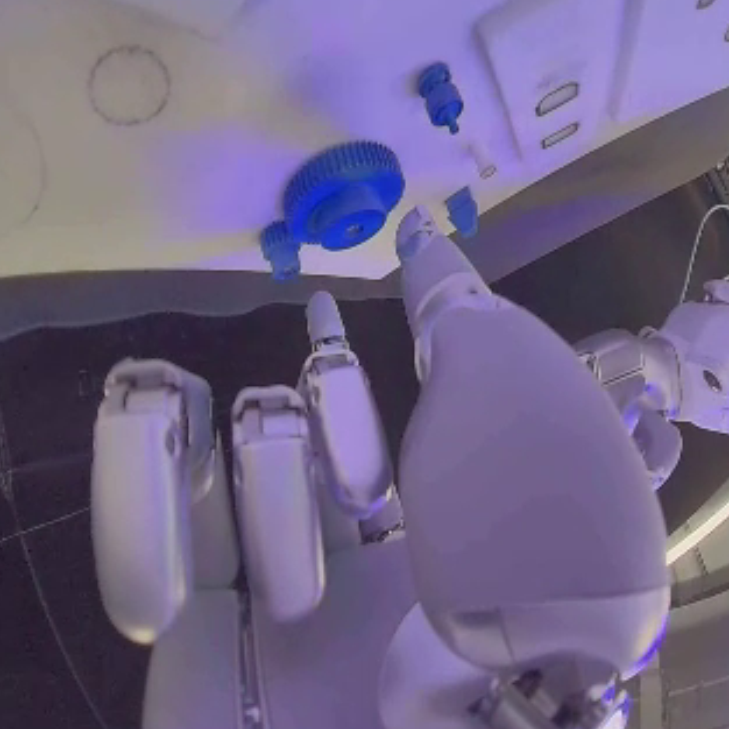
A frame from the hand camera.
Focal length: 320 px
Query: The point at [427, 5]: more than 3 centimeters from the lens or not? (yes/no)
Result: Yes
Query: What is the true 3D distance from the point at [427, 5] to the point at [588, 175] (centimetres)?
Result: 25.8 centimeters
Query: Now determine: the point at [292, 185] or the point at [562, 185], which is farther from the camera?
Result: The point at [562, 185]
